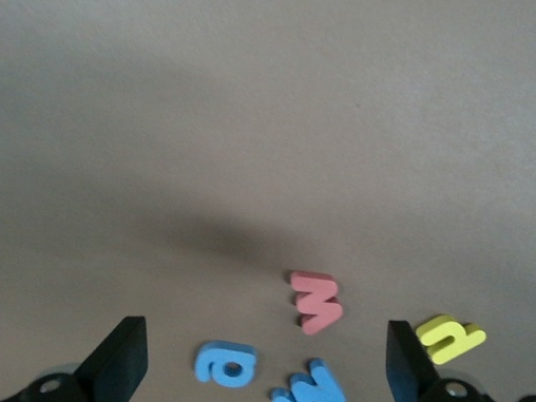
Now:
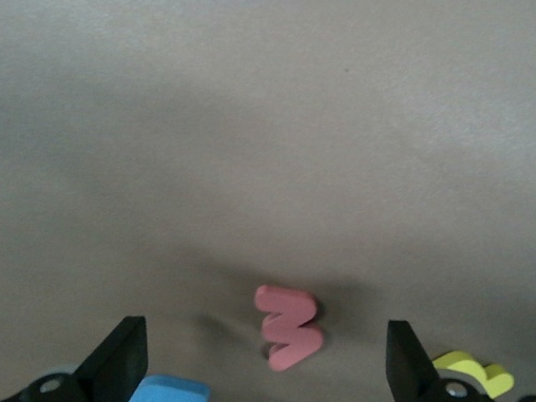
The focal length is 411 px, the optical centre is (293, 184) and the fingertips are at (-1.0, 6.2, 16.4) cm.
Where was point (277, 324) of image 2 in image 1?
[308, 300]
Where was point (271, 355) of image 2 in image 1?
[303, 323]
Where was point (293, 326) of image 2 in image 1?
[320, 301]
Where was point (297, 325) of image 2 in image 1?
[323, 300]
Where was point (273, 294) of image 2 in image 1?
[304, 278]
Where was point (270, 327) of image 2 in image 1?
[303, 303]
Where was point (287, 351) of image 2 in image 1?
[315, 320]
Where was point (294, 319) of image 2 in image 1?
[321, 296]
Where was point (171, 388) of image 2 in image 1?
[227, 350]
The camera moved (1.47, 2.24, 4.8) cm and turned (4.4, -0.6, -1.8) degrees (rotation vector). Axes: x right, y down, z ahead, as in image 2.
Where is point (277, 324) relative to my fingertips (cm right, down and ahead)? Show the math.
Same point in image 1: (308, 300)
Lens distortion: small
With the camera's turn undone = (308, 300) rotated by (-4.4, 0.6, 1.8) degrees = (308, 335)
Disparity in x = 308 - 277 = 31 px
Pixels from centre = 308 - 293 = 15 px
Depth = (focal length * move right - pixels from centre * move ahead) / disparity = (411 * 1.47 - 15 * 4.8) / 31 = (604.17 - 72) / 31 = 532.17 / 31 = 17.2 cm
Right of the camera = (x - centre x) * depth / focal length = (277 - 293) * 17.2 / 411 = -0.7 cm
Down from the camera = (y - centre y) * depth / focal length = (324 - 184) * 17.2 / 411 = 5.9 cm
From the fingertips = (right, down, depth) - fingertips = (-0.7, 5.9, 17.2) - (-1.0, 6.2, 16.4) = (0.3, -0.3, 0.8) cm
Between the fingers? maybe
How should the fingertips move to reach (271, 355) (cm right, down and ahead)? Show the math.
Same point in image 1: (303, 323)
Lens distortion: small
With the camera's turn undone = (303, 323) rotated by (-4.4, 0.6, 1.8) degrees = (303, 360)
Disparity in x = 303 - 271 = 32 px
Pixels from centre = 303 - 293 = 10 px
Depth = (focal length * move right - pixels from centre * move ahead) / disparity = (411 * 1.47 - 10 * 4.8) / 32 = (604.17 - 48) / 32 = 556.17 / 32 = 17.4 cm
Right of the camera = (x - centre x) * depth / focal length = (271 - 293) * 17.4 / 411 = -0.9 cm
Down from the camera = (y - centre y) * depth / focal length = (355 - 184) * 17.4 / 411 = 7.2 cm
From the fingertips = (right, down, depth) - fingertips = (-0.9, 7.2, 17.4) - (-1.0, 6.2, 16.4) = (0.1, 1.0, 1.0) cm
Between the fingers? maybe
